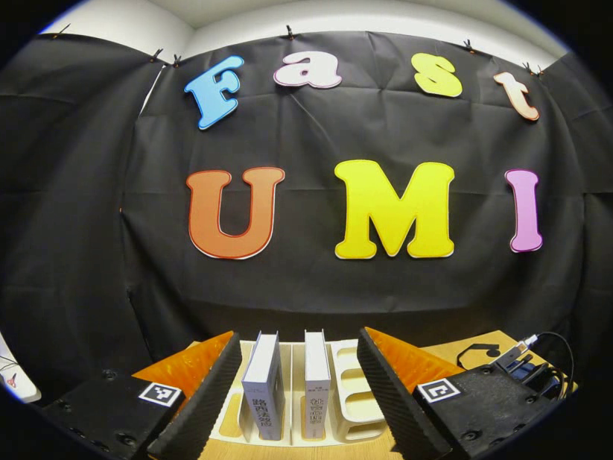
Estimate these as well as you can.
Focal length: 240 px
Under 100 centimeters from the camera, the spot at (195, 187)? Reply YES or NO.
YES.

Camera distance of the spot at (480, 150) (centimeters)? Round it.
51

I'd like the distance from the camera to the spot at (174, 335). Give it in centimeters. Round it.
64

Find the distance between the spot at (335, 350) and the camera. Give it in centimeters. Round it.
37

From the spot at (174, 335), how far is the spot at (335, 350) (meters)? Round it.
0.59

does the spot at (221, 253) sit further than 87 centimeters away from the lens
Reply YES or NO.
NO.

